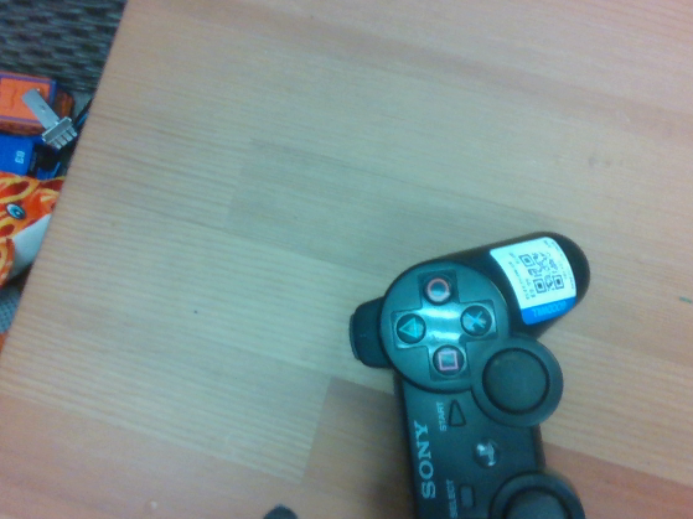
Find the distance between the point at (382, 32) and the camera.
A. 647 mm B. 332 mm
B
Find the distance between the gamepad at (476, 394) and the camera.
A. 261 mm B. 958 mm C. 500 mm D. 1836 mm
A
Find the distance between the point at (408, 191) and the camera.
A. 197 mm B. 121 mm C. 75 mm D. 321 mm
D
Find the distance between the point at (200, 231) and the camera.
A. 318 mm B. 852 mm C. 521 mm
A
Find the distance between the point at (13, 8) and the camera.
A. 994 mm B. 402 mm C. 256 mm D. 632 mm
D
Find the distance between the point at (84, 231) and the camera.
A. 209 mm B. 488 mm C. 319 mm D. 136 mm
C
